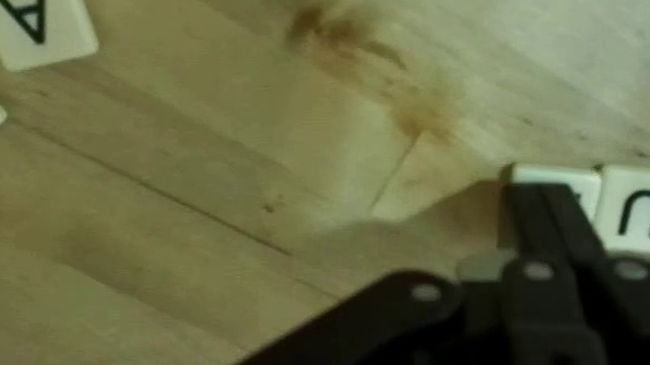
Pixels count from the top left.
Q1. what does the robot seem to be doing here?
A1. picking up or arranging letter tiles

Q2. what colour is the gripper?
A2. black

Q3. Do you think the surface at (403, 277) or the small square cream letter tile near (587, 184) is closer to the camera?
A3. surface at (403, 277)

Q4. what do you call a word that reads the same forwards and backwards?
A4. a palindrome

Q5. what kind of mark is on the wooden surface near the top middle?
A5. a reddish-brown stain

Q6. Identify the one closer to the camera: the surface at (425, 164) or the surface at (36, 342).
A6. surface at (425, 164)

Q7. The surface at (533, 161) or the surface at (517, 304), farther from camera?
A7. surface at (533, 161)

